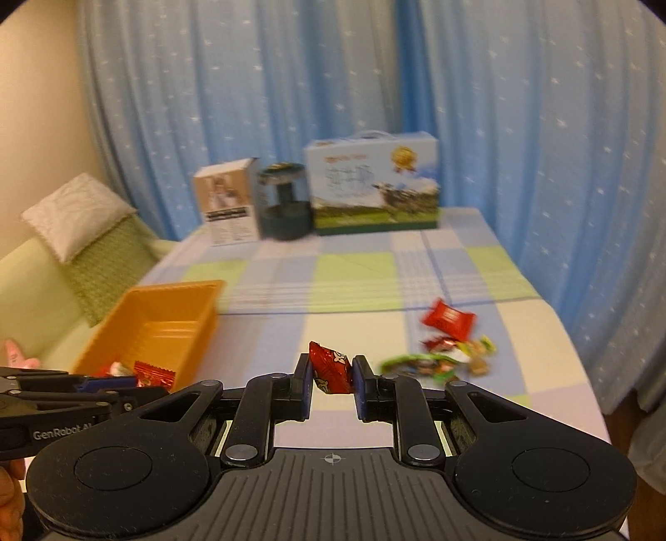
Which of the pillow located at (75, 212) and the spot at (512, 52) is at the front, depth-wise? The spot at (512, 52).
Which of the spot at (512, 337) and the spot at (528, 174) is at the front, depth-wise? The spot at (512, 337).
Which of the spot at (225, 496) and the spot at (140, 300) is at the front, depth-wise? The spot at (225, 496).
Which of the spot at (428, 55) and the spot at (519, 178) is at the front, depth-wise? The spot at (428, 55).
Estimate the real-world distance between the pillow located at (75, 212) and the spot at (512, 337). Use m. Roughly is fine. Roughly 1.51 metres.
